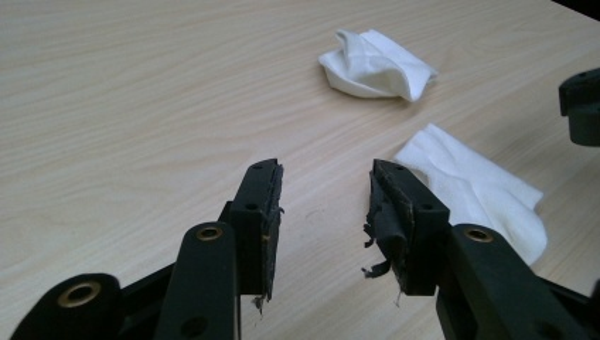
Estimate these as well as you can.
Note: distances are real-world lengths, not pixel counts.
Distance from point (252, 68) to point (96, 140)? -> Best guess: 5.2 inches.
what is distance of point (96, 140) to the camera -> About 7.8 inches from the camera.
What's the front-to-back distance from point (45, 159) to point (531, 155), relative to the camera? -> By about 1.8 inches.
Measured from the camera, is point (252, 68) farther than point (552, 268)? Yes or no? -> Yes.
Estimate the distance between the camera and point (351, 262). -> That's 6.5 inches.
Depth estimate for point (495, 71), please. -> Approximately 11.9 inches.
